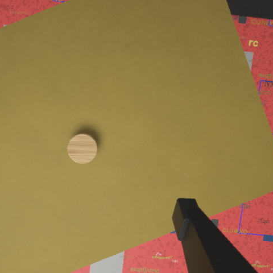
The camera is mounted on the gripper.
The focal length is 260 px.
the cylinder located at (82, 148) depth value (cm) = 41.7
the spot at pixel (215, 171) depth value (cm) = 47.9
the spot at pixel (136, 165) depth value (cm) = 45.6
